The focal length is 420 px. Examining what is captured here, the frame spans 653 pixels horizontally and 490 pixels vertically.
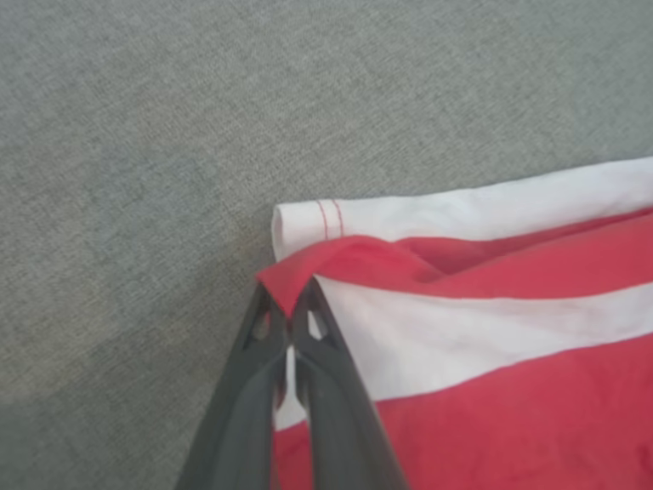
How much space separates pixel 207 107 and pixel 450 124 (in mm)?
102

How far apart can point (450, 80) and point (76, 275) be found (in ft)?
0.547

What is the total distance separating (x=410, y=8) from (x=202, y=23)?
0.094m

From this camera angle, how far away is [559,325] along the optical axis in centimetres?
17.4

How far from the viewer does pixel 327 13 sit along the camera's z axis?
0.172 metres

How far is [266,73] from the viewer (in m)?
0.158

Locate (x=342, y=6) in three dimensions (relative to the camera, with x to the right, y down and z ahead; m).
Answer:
(0.007, -0.102, 0.175)

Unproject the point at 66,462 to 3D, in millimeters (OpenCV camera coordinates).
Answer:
(-76, 64, 119)

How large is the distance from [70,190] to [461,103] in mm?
159

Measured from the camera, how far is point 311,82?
163 millimetres

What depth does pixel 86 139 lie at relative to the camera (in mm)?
132

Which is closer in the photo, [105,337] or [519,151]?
[105,337]

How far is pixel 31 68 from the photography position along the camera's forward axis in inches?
4.97

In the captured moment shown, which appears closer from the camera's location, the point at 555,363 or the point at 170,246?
the point at 170,246

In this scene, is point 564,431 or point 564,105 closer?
point 564,431

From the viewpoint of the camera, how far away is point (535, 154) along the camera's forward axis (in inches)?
7.75

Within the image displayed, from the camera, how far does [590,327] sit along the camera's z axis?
0.179 metres

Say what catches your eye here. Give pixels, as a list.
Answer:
- white hem (324, 218)
